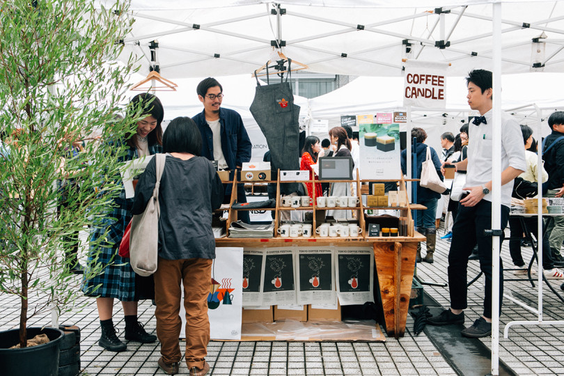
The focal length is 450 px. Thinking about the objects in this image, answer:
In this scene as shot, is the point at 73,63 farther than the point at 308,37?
No

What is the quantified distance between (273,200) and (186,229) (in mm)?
1039

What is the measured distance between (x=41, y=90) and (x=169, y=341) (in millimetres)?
1856

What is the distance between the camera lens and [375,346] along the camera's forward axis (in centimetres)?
367

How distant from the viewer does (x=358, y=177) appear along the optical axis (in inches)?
161

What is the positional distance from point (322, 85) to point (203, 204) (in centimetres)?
2533

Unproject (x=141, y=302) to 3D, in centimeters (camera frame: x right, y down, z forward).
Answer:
(-157, 128, 507)

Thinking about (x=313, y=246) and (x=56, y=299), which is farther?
(x=313, y=246)

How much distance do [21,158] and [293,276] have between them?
8.27ft

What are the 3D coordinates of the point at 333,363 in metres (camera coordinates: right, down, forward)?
(0.38, 1.30, 3.38)

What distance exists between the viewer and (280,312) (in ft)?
13.8

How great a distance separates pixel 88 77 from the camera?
2.57 m

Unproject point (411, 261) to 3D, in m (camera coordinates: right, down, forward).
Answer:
(1.09, 0.62, 3.81)

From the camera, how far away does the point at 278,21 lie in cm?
590

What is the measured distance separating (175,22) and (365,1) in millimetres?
3312

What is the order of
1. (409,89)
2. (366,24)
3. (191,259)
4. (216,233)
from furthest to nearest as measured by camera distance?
(366,24) → (409,89) → (216,233) → (191,259)

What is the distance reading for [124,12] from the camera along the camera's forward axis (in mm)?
2729

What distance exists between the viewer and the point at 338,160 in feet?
13.0

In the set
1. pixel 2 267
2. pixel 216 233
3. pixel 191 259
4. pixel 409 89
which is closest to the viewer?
pixel 2 267

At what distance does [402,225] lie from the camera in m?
3.96

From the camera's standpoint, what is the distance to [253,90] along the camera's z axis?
9.09 meters

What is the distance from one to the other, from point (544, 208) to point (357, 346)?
7.06ft
